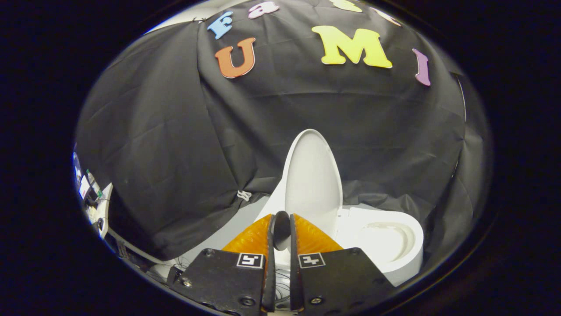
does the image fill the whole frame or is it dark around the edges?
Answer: dark around the edges, with a round fisheye view
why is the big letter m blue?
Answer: it isn't, the m is yellow
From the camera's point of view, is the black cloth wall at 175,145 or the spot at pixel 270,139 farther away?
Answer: The spot at pixel 270,139.
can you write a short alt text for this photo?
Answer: a fisheye view of a gripper in front of white objects and a black cloth backdrop with colourful letters on it.
